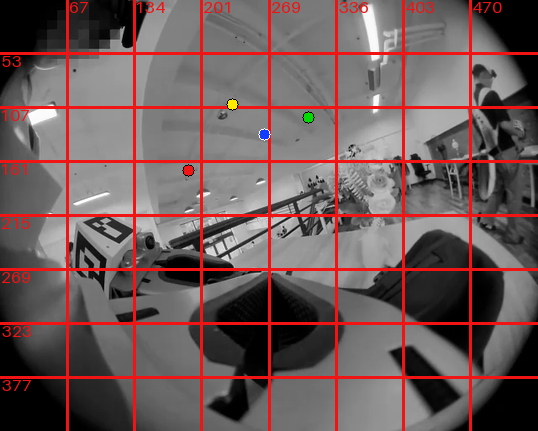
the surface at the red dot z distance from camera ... 4.08 metres
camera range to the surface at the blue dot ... 4.17 metres
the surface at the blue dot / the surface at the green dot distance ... 1.66 metres
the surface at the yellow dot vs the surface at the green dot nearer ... the surface at the yellow dot
